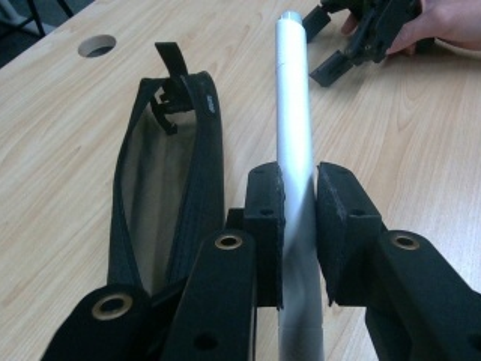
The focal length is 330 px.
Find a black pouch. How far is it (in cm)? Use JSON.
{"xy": [169, 212], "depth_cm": 27.9}
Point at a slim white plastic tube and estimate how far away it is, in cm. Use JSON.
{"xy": [301, 312], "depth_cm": 9.3}
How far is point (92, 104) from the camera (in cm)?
36.1
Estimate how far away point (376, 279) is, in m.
0.076
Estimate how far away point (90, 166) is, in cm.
31.1
